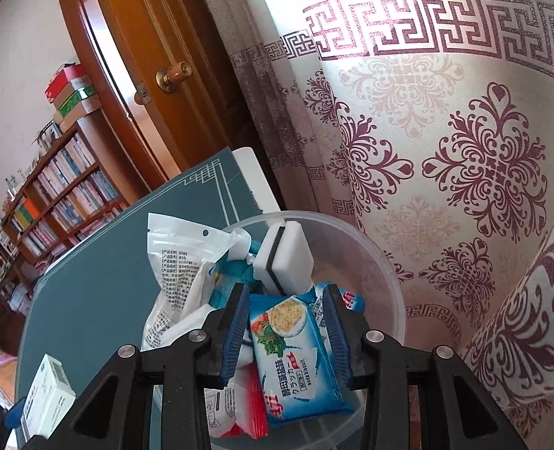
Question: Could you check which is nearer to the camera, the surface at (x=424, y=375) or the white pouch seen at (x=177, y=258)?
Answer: The surface at (x=424, y=375)

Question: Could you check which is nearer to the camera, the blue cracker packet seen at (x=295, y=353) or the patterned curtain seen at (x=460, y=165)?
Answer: The blue cracker packet

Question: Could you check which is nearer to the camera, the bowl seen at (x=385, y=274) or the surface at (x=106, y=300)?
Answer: The bowl seen at (x=385, y=274)

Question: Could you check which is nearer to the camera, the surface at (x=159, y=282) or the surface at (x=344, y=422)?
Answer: The surface at (x=344, y=422)

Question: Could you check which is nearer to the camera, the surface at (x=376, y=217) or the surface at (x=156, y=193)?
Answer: The surface at (x=376, y=217)

